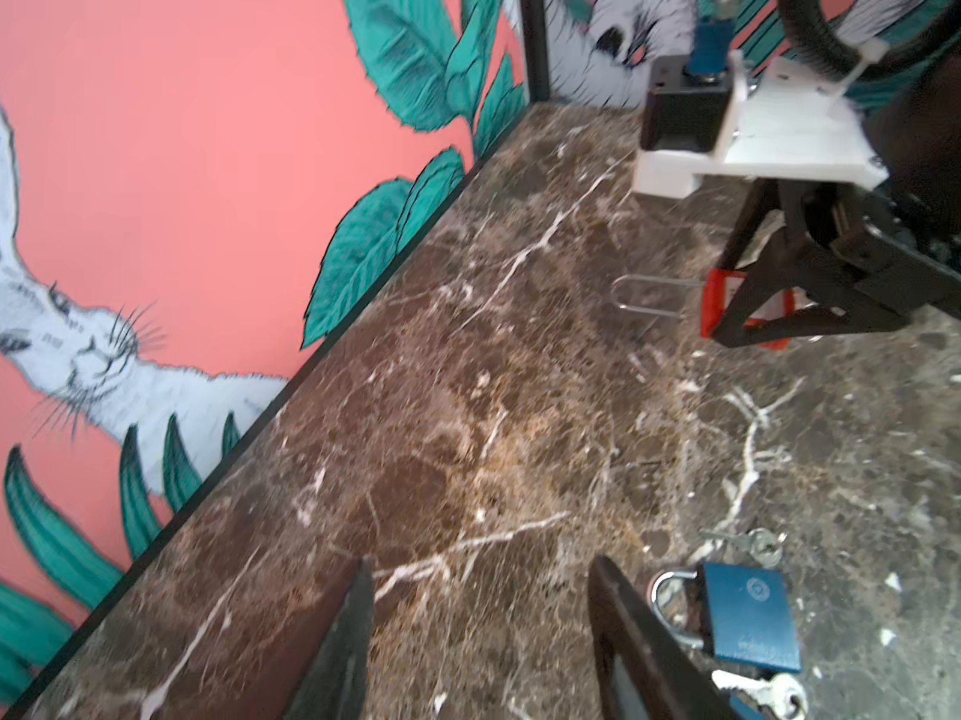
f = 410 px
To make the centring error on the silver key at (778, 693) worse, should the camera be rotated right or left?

Left.

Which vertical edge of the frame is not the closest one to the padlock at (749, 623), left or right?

Left.

